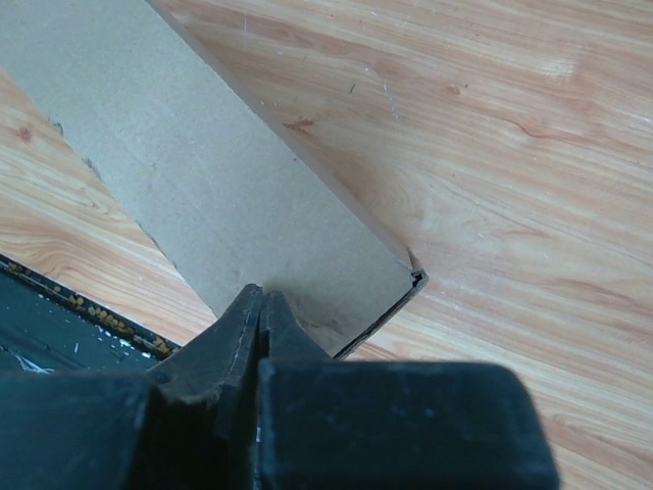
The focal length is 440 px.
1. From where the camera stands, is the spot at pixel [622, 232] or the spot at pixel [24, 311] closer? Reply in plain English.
The spot at pixel [622, 232] is the nearer one.
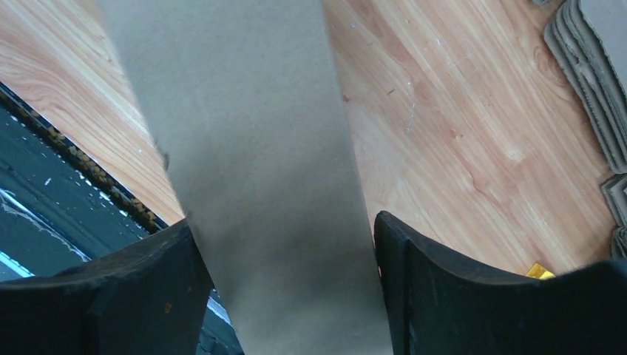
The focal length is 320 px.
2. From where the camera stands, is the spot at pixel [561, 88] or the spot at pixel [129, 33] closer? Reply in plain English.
The spot at pixel [129, 33] is the nearer one.
